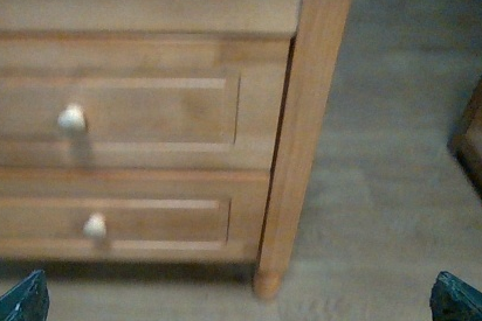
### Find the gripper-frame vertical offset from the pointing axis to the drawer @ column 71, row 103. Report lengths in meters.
down: 0.081 m

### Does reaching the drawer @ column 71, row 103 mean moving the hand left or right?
left

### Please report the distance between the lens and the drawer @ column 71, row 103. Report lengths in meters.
0.417 m

